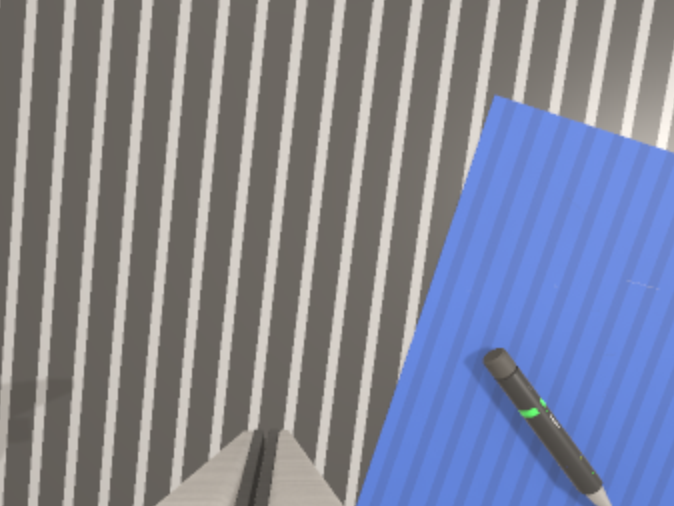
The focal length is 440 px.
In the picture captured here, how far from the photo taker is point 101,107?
18.8 centimetres

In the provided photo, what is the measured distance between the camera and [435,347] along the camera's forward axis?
0.201m

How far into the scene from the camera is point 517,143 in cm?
20.0

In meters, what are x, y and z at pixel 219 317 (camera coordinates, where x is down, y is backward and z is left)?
(0.029, -0.194, 0.054)

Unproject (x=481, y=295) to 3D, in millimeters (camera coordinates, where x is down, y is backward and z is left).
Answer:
(19, -201, -64)

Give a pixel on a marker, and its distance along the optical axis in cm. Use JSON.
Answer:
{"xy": [547, 429], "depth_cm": 19.4}

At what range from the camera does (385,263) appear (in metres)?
0.198

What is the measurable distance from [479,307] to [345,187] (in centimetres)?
8.1

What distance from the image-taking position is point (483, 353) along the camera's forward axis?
0.202m

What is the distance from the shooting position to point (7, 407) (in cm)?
18.9

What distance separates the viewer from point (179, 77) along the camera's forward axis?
0.622 feet

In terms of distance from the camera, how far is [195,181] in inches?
7.54
